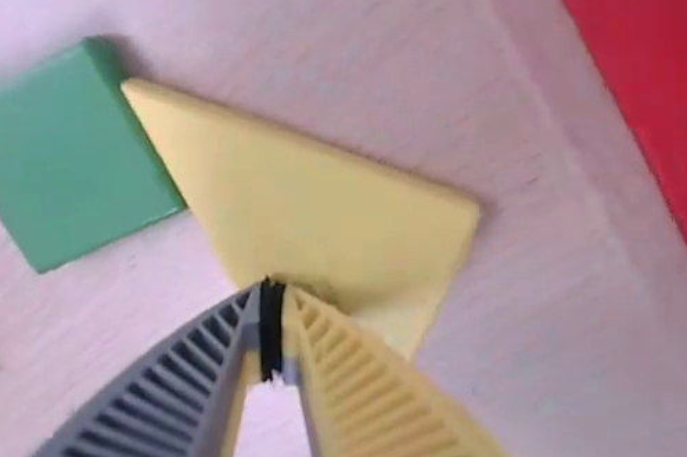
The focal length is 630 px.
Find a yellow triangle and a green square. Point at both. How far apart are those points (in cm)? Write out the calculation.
Yellow triangle: pixel (295, 209), depth ≈ 12.4 cm
Green square: pixel (56, 147), depth ≈ 11.9 cm
Offset in the image plane ≈ 4.7 cm
Depth offset = 12.4 - 11.9 = 0.5 cm
Distance = √(offset in the image plane² + depth offset²) = √(4.7² + 0.5²) = 4.7 cm
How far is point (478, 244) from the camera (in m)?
0.124
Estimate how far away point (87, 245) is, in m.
0.127
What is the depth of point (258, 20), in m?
0.109
